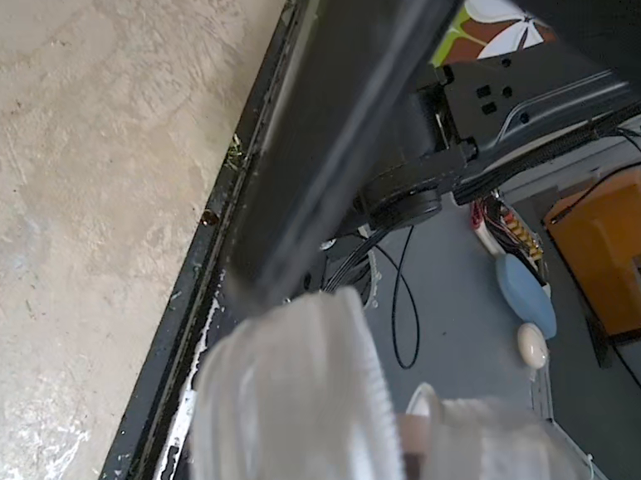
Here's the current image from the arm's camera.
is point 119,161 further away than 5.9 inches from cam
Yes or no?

Yes.

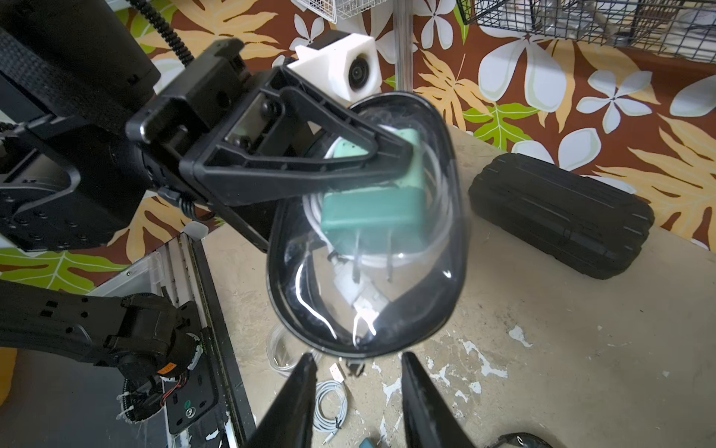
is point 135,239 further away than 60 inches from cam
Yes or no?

No.

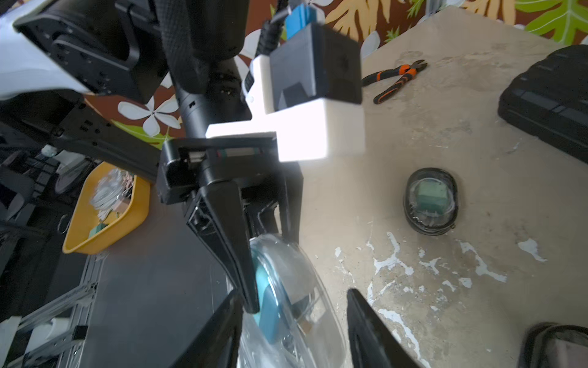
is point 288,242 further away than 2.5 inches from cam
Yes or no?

Yes.

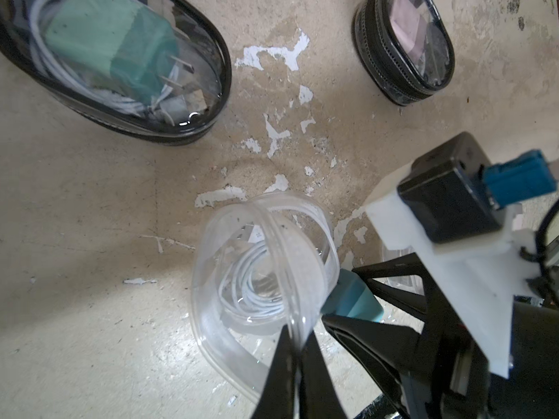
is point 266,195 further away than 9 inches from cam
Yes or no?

No.

